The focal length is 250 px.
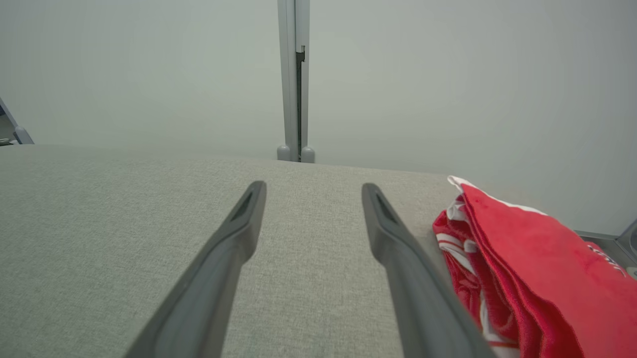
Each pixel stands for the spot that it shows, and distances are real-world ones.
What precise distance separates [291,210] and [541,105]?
24.79 inches

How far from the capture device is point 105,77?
65.4 cm

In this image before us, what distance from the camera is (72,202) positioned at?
29.6 centimetres

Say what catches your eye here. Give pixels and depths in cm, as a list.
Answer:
- garment (527, 263): 15.9 cm

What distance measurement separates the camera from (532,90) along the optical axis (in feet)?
1.73

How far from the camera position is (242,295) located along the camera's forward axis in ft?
0.67

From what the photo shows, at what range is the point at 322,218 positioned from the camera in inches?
11.29

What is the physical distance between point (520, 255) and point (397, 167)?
21.13 inches

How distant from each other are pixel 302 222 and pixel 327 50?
0.43 meters

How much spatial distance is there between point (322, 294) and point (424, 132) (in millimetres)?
534

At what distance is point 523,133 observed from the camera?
58.0cm

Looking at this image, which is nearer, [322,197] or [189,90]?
[322,197]

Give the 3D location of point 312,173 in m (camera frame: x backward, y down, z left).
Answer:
(-0.378, -0.003, 0.008)

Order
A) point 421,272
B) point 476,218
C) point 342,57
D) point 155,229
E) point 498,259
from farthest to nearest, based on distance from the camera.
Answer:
point 342,57 → point 155,229 → point 476,218 → point 498,259 → point 421,272

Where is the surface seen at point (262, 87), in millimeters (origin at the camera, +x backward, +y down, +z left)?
(-613, -222, 140)

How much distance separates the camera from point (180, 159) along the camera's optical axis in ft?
1.33

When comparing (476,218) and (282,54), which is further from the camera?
(282,54)

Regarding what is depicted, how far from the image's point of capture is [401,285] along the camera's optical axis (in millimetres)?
69
